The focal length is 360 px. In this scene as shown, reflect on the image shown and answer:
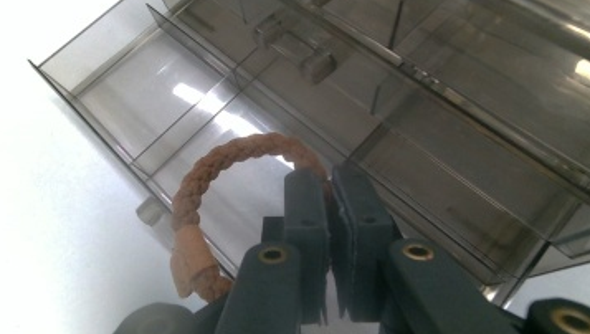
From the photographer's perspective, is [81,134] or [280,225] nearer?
[280,225]

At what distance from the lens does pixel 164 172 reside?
0.18 meters

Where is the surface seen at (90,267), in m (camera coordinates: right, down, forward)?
(-0.094, 0.046, 0.161)

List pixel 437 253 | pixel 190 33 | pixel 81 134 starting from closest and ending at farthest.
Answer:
pixel 437 253 → pixel 81 134 → pixel 190 33

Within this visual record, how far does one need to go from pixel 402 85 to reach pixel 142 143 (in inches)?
5.28

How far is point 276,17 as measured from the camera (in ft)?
0.45

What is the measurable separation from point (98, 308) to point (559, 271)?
193 millimetres

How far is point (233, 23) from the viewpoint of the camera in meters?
0.21

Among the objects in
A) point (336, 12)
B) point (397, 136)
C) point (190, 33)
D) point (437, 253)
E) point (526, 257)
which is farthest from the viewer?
point (190, 33)

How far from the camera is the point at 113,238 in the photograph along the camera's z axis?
6.50 inches

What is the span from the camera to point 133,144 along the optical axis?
18.5cm

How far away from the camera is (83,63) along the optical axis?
0.21 metres

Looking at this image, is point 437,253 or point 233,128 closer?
point 437,253

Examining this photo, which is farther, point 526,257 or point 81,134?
point 81,134

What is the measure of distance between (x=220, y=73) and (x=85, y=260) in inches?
4.54

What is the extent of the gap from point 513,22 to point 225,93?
143mm

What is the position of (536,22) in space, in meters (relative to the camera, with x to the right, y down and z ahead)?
(0.048, -0.029, 0.072)

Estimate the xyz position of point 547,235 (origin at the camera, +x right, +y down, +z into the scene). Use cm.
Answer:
(7.8, 2.1, 11.1)

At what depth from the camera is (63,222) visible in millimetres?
171

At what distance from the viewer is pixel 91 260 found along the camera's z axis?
16.2 centimetres

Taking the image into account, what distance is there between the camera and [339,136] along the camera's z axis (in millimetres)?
174

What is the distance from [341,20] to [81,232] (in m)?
0.15
